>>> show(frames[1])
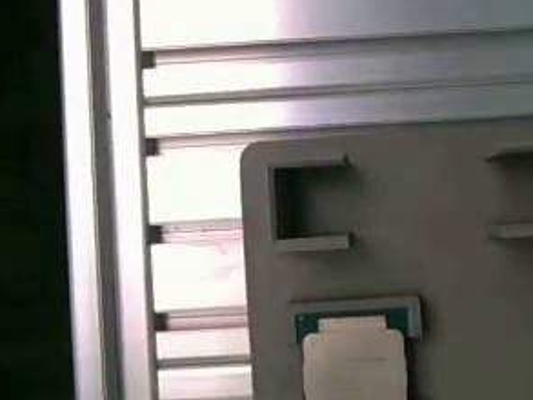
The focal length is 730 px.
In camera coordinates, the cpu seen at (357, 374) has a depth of 0.30 m.
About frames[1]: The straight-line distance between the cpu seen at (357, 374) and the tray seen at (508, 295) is 0.08 m.
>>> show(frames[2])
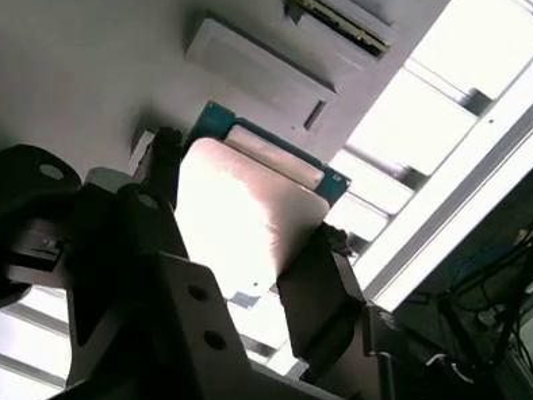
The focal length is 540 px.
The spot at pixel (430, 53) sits 0.22 m from the camera.
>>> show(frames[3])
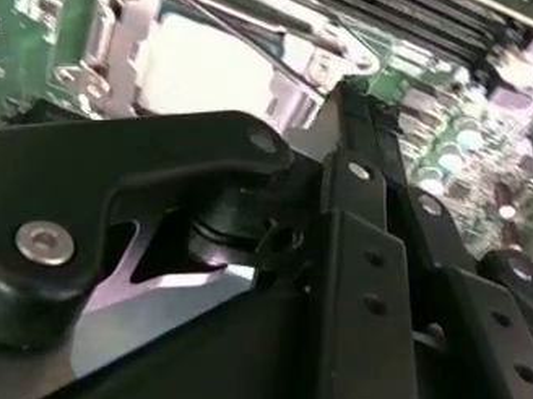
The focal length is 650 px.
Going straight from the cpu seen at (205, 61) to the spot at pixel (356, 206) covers 0.12 m.
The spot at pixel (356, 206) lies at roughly 0.11 m from the camera.
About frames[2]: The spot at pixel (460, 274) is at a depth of 1.32 m.
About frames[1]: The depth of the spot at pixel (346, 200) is 0.32 m.
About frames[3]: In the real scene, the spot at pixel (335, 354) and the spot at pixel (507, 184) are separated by 0.19 m, point to point.
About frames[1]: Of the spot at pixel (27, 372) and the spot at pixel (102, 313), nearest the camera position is the spot at pixel (102, 313).
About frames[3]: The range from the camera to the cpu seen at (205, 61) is 0.21 m.
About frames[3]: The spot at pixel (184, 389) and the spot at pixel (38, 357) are 0.02 m apart.
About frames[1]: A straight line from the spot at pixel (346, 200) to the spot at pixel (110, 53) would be 0.13 m long.
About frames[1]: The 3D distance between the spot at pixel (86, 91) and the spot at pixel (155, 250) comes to 0.08 m.
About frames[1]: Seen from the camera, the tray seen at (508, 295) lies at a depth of 0.31 m.
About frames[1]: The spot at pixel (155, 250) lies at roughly 0.34 m from the camera.
